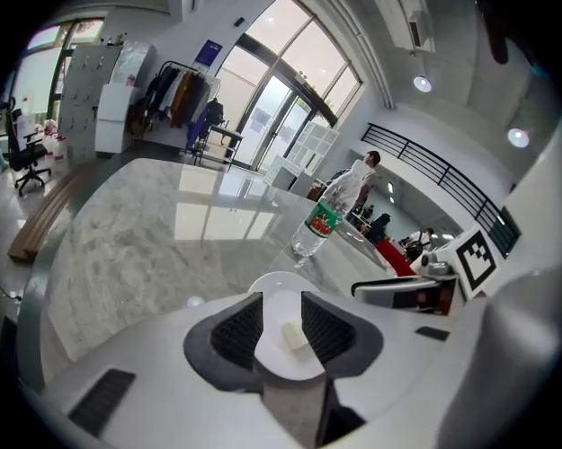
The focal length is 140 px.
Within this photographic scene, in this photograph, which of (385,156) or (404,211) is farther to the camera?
(404,211)

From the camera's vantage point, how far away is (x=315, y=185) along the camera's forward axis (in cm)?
382.0

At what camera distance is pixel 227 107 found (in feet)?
7.26

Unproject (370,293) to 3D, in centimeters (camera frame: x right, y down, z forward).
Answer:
(11.4, 8.7, 14.2)

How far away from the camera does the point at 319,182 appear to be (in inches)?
163.29

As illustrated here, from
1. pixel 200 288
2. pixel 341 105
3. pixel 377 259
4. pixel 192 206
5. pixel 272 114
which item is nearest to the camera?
pixel 200 288

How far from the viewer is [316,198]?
3.86 metres

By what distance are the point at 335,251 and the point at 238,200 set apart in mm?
338

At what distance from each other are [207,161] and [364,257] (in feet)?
10.71

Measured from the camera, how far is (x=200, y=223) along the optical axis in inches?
8.70

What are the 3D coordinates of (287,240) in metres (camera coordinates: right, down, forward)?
(0.015, 0.038, 0.327)

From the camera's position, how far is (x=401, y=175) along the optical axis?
3.18 m

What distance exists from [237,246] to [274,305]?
116 mm

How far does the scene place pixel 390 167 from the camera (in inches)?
133.46

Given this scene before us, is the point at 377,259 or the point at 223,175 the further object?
the point at 377,259

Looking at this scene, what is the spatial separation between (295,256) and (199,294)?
0.20 m

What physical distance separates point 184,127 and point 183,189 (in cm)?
270.2

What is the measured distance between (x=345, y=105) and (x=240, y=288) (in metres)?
5.38

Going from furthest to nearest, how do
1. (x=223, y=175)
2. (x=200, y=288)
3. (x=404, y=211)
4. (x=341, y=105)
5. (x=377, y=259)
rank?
(x=404, y=211) → (x=341, y=105) → (x=377, y=259) → (x=223, y=175) → (x=200, y=288)

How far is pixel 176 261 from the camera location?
0.15 metres

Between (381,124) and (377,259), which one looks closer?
(377,259)

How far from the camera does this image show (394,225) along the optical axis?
470.0 cm

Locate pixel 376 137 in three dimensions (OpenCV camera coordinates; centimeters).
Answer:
(338.2, -308.5, 372.6)
